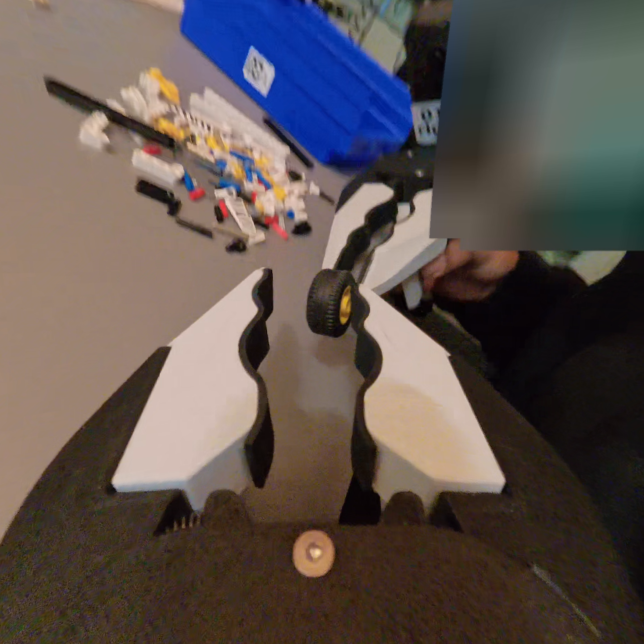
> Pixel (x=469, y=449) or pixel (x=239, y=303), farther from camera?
pixel (x=239, y=303)
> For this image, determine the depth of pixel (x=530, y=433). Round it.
7 centimetres
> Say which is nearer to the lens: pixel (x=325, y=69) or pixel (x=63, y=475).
pixel (x=63, y=475)
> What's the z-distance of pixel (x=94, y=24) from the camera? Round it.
33 centimetres
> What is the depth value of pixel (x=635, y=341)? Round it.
20 centimetres
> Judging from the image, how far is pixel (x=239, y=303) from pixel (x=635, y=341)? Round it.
22 centimetres
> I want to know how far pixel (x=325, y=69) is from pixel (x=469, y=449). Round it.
43 centimetres
